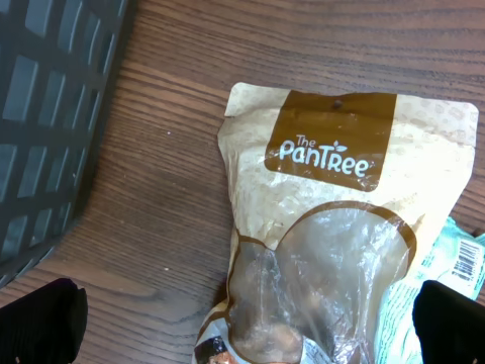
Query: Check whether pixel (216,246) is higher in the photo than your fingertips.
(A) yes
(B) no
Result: (A)
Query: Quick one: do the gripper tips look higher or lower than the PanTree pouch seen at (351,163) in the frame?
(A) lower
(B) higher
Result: (A)
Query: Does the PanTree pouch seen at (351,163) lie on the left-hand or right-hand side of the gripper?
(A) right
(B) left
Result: (A)
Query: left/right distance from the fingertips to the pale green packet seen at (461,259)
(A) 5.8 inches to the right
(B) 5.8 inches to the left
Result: (A)
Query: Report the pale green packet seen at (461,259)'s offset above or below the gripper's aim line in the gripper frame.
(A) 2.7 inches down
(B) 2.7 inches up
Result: (A)
